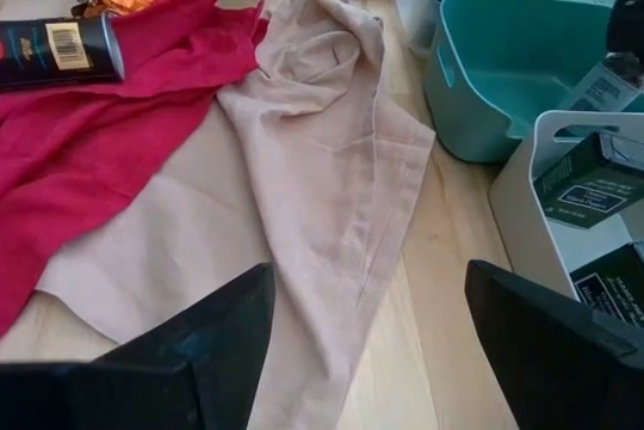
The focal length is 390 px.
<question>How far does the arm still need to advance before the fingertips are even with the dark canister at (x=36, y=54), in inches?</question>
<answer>7.7 inches more.</answer>
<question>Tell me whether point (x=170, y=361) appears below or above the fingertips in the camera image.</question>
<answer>Point (x=170, y=361) appears below the fingertips in the camera image.</answer>
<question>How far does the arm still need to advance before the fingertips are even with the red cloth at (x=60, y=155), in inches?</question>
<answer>6.9 inches more.</answer>
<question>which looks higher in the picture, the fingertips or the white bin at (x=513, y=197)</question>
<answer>In the picture, the white bin at (x=513, y=197) appears higher than the fingertips.</answer>
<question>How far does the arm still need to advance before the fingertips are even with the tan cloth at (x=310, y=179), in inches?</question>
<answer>7.8 inches more.</answer>
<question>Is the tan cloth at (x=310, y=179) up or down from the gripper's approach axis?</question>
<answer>To aim directly at the tan cloth at (x=310, y=179), the end effector must shift, in its own frame, down.</answer>
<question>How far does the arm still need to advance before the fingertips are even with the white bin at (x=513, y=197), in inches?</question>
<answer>7.3 inches more.</answer>
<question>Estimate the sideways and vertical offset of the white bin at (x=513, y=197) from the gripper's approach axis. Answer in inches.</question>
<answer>Move 4.9 inches to the right and 1.4 inches down.</answer>
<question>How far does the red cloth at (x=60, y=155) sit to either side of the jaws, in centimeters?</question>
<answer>20.7 centimeters to the left, approximately.</answer>
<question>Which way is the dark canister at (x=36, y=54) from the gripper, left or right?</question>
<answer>Left.</answer>
